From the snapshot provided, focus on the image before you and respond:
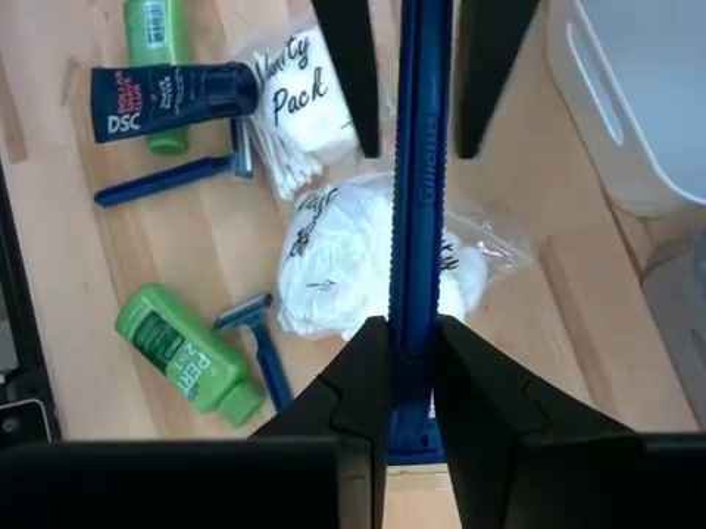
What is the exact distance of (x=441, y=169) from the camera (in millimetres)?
97

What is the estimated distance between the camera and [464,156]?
10.3 centimetres

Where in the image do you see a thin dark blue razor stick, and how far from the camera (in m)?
[421,177], 0.098 m

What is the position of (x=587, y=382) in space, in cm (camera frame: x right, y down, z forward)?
(12.3, 6.2, 24.5)

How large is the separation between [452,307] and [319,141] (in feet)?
0.375

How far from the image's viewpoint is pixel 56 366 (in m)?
0.325

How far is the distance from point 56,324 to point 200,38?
0.213m

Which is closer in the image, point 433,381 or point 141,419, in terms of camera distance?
point 433,381

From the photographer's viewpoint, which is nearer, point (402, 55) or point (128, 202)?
point (402, 55)

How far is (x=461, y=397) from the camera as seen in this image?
0.282ft

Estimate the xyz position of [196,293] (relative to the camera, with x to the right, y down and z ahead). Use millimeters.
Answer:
(-97, 18, 304)

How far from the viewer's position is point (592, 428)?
0.060m

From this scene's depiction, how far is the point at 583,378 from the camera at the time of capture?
0.245 metres

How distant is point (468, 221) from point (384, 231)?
0.065 metres

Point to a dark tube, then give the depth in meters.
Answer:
(171, 100), 0.275 meters

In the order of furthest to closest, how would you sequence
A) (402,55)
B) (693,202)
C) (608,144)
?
(608,144)
(693,202)
(402,55)

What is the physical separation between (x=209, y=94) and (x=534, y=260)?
20.1 centimetres

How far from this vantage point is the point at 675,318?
0.235 meters

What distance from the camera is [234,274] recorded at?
299 millimetres
